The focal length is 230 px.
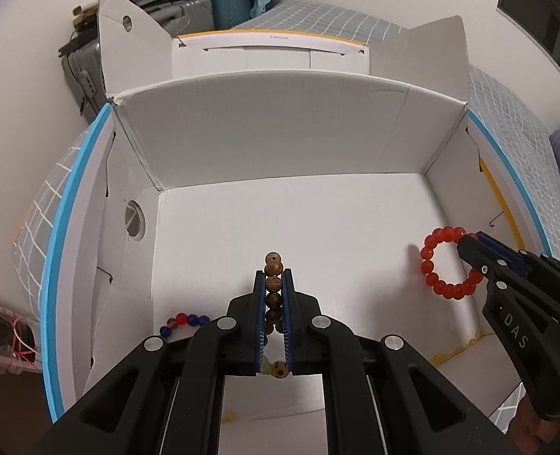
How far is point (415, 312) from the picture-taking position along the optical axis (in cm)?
18.2

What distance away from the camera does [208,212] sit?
0.214 metres

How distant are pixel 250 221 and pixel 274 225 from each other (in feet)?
0.073

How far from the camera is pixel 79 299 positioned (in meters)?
0.082

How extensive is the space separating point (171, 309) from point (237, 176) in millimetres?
140

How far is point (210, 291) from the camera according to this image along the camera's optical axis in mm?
182

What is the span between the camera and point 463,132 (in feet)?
0.586

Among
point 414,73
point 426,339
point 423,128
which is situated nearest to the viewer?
point 426,339

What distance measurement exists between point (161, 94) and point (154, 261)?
14.1 centimetres

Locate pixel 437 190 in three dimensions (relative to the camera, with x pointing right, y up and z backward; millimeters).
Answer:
(198, 45, -244)

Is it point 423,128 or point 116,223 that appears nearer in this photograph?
point 116,223

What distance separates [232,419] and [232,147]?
22.8cm

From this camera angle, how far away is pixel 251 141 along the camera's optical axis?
18.8cm

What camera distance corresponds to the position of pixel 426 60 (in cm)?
20.0

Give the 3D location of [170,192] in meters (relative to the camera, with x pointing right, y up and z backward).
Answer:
(-0.112, 0.036, -0.221)

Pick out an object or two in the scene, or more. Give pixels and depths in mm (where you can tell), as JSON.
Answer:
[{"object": "open white box", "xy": [274, 132], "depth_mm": 184}, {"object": "red bracelet", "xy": [446, 265]}, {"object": "brown wooden bead bracelet", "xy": [274, 283]}]

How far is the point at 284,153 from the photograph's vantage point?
20.8cm

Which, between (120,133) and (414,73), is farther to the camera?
(414,73)
